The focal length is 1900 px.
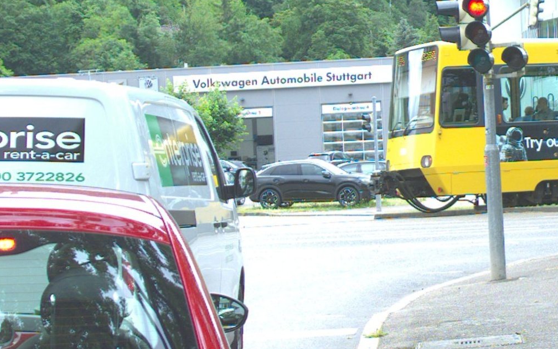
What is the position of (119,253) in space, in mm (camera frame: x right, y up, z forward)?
(-388, -191, 4643)

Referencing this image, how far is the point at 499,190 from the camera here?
36.7 m

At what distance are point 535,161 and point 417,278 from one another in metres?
15.7

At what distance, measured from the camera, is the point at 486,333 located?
559 inches

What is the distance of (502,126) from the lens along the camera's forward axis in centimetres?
3676

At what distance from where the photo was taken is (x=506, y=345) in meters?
13.3

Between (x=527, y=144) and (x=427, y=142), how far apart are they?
6.60 feet

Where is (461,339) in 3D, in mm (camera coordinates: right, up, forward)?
(1345, -1206, 13934)

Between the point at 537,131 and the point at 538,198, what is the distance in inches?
52.8

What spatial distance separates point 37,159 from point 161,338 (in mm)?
4714

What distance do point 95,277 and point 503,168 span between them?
31.8m

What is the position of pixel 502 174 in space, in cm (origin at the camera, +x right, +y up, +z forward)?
(433, 0, 3661)

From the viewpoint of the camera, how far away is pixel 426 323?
15.4 m

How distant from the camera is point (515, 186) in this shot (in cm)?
3682

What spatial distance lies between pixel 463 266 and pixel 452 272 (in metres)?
0.84

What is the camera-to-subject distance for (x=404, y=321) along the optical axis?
15968mm

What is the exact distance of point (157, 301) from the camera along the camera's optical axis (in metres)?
4.53

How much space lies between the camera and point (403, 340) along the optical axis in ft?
46.9
